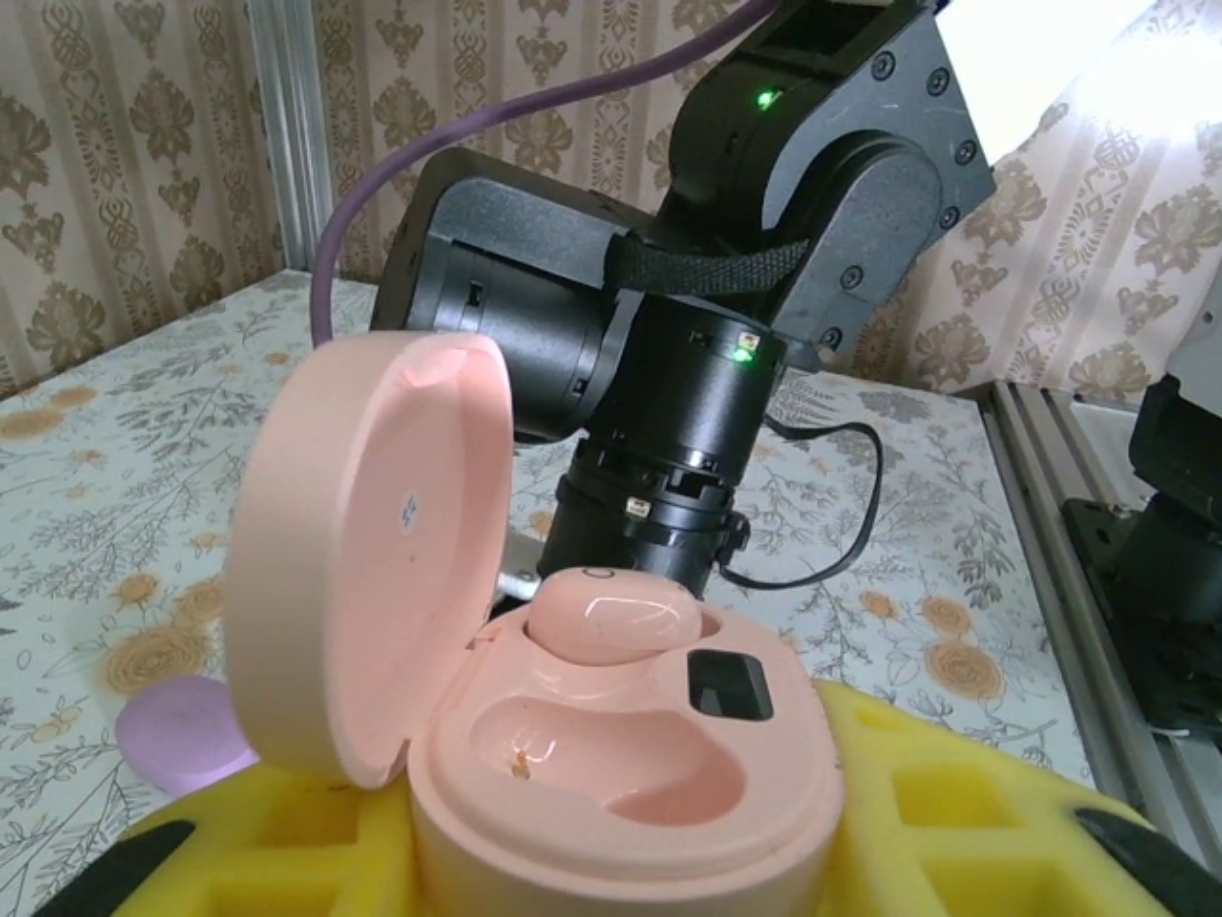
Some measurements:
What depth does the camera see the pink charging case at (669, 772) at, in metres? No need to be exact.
0.07 metres.

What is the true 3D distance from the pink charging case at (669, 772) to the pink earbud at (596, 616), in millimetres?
Somewhere around 21 millimetres.

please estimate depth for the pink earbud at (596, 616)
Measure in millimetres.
84 millimetres.

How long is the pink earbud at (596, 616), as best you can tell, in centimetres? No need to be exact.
Roughly 2 centimetres.

